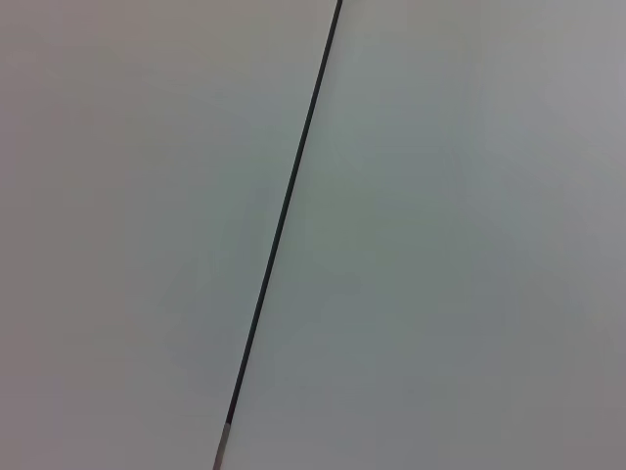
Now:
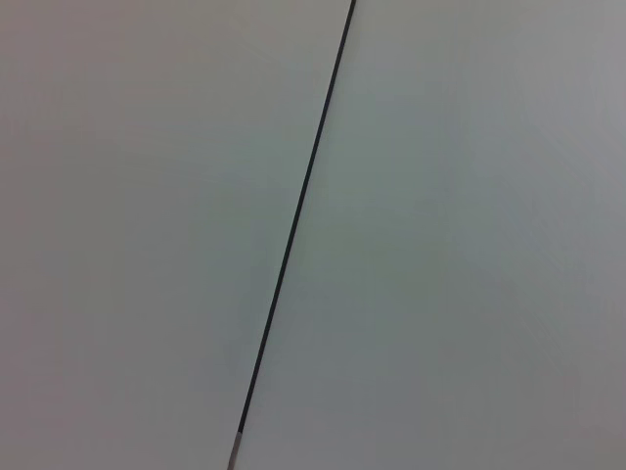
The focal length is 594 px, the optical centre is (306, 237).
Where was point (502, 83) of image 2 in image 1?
[525, 21]
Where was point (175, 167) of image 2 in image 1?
[148, 115]
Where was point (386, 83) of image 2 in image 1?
[393, 20]
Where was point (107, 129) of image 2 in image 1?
[67, 70]
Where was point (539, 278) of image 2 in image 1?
[570, 242]
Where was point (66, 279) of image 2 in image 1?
[20, 244]
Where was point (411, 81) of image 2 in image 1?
[421, 18]
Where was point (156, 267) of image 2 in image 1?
[128, 231]
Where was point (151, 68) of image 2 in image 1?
out of view
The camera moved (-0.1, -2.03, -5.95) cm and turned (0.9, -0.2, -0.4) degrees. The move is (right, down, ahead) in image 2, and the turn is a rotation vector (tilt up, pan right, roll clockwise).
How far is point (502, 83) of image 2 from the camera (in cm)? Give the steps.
In image 1: (525, 21)
Lens distortion: small
Without the rotation = (525, 21) rotated by (-0.9, 0.2, 0.4) degrees = (528, 33)
Shift in y = 33 - 83 = -50 px
Pixels from centre = 33 - 237 = -204 px
Depth = (focal length * move down - pixels from centre * move ahead) / shift = (594 * (-2.03) - (-204) * (-5.95)) / (-50) = (-1205.82 - 1213.8) / (-50) = -2419.62 / (-50) = 48.4 cm
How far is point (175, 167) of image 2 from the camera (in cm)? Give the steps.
In image 1: (148, 115)
Lens distortion: small
Without the rotation = (148, 115) rotated by (-0.9, 0.2, 0.4) degrees = (152, 124)
Shift in y = 124 - 167 = -43 px
Pixels from centre = 124 - 237 = -113 px
Depth = (focal length * move down - pixels from centre * move ahead) / shift = (594 * (-2.03) - (-113) * (-5.95)) / (-43) = (-1205.82 - 672.35) / (-43) = -1878.17 / (-43) = 43.7 cm
